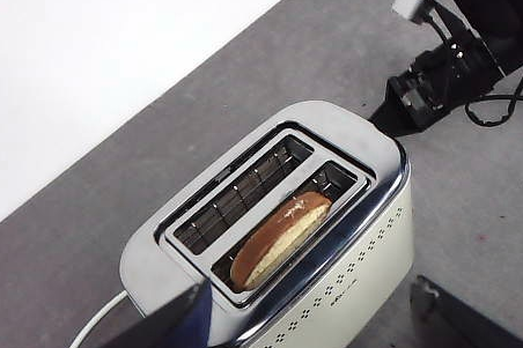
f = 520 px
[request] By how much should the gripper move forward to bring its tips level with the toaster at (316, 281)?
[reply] Approx. 9.3 inches
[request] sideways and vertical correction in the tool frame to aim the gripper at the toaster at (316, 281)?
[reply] Right 0.1 inches, down 5.3 inches
